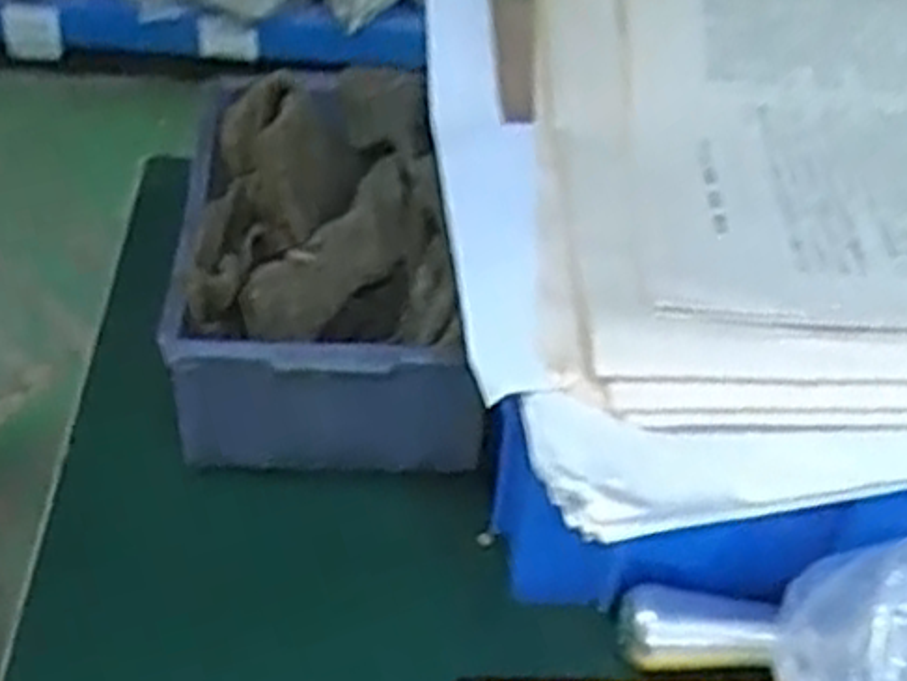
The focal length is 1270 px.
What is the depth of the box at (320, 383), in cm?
39.6
